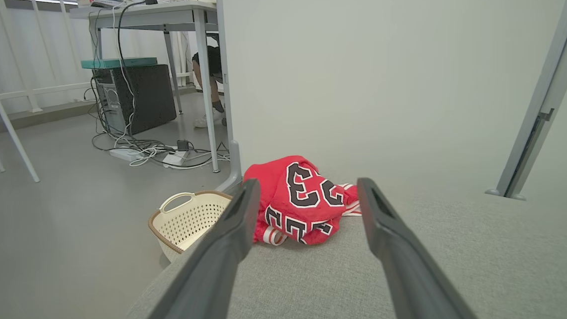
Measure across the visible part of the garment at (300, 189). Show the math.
Actual size ≈ 13.2 cm
Edge pixels: (295, 155), (310, 244)
Size in pixels = √((310 − 295)² + (244 − 155)²) = 90 px
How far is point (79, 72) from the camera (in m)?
2.351
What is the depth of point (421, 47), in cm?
69.1
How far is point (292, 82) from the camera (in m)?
0.871
